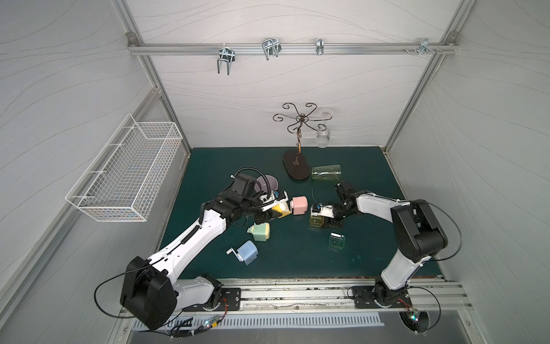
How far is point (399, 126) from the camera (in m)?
1.124
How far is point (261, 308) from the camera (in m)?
0.739
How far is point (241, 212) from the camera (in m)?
0.606
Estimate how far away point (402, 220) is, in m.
0.499
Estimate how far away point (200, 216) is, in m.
0.518
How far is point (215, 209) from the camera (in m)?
0.566
